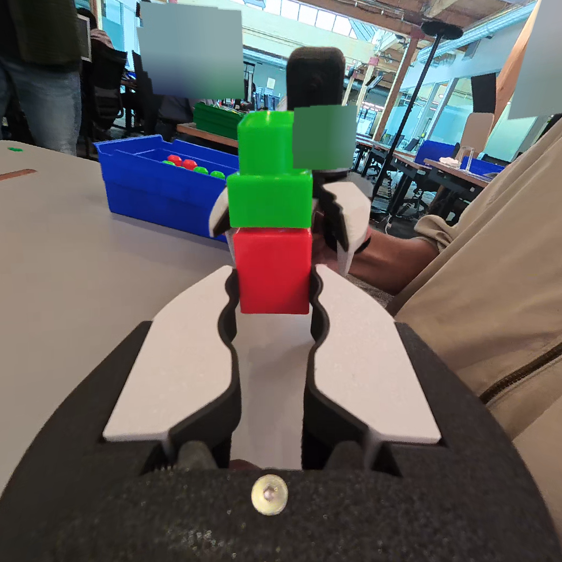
**What's the extra depth of the point at (101,216) beyond the point at (550,212), in cm?**
Around 19.5 centimetres deeper.

**Give me the range from the camera to the point at (548,235). (in cm)**
Around 26.0 centimetres.

**Depth reading at the point at (520,300), in cm?**
25.5 centimetres.

**Tell me the distance from the camera to the point at (542,375). (in cm)**
It's 22.6 centimetres away.

**What's the range from the camera to the point at (71,273), in cm?**
About 32.7 centimetres.

**What distance separates the point at (27,253) from the camera, in cm?**
33.7 centimetres from the camera.

